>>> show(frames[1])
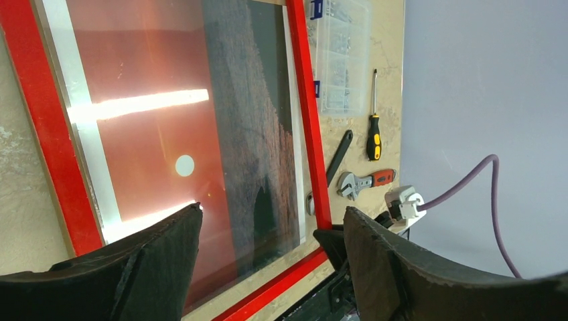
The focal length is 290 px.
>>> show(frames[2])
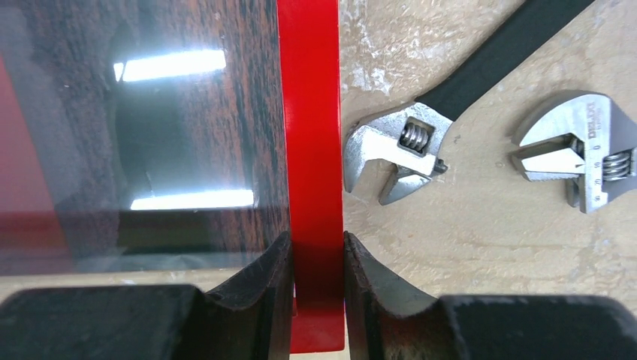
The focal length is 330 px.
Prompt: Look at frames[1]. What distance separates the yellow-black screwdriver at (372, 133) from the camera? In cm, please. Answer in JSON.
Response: {"answer_cm": 62.8}

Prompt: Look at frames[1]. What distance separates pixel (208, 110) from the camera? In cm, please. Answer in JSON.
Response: {"answer_cm": 36.0}

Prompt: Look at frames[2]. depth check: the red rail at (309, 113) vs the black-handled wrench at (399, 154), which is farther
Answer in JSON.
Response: {"answer": "black-handled wrench"}

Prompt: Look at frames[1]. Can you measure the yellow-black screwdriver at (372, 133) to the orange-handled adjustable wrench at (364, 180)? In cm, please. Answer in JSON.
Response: {"answer_cm": 10.6}

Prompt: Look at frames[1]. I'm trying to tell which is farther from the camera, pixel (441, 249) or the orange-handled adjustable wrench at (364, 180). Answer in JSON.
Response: {"answer": "pixel (441, 249)"}

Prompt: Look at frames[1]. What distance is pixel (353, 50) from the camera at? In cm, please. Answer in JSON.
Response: {"answer_cm": 49.1}

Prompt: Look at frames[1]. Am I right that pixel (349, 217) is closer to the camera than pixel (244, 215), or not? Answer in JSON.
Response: {"answer": true}

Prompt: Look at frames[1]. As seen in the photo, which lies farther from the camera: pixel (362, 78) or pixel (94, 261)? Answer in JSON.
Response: {"answer": "pixel (362, 78)"}

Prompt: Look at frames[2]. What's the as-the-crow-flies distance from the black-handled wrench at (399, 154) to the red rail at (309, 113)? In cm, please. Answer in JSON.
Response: {"answer_cm": 7.0}

